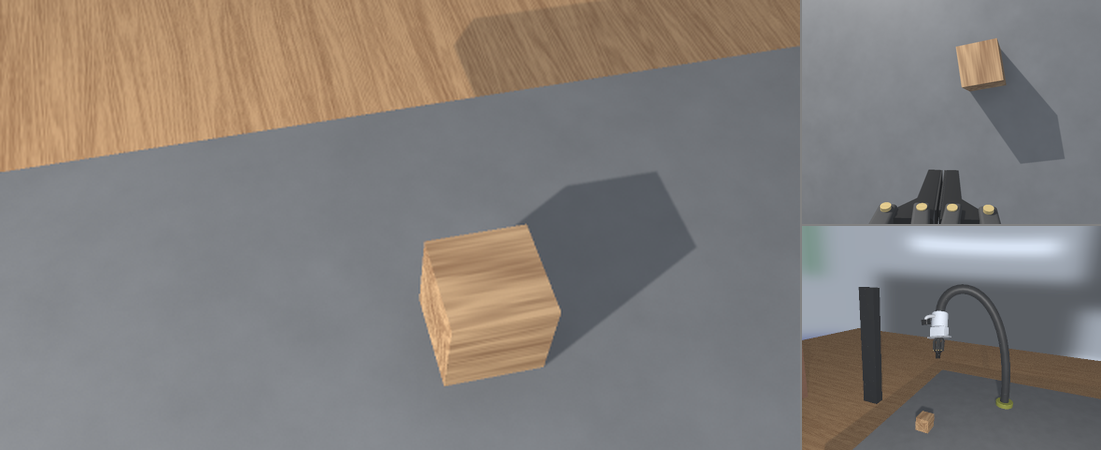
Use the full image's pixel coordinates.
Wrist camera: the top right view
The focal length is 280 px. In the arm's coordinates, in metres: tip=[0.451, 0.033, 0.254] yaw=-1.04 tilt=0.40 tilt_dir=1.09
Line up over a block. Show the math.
Block: pixel (981, 65)
Spot straight below the gripper: (995, 140)
Gap right in the picture ~ -0.015 m
Gap up in the picture ~ 0.105 m
Picture right, in the arm's axes = (cos(yaw), sin(yaw)) = (cos(-1.04), sin(-1.04)) = (0.506, -0.862)
Picture up, in the arm's axes = (-sin(yaw), cos(yaw)) = (0.862, 0.506)
Move = gap right * picture right + gap up * picture up = -0.015 * (0.506, -0.862) + 0.105 * (0.862, 0.506) = (0.083, 0.066) m
Goal = tip + move = (0.451, 0.033) + (0.083, 0.066) = (0.534, 0.099) m
Distance to move = sqrt(0.083**2 + 0.066**2) = 0.106 m
Lined up already (within 0.02 m)? 0.106 >= 0.02, so no
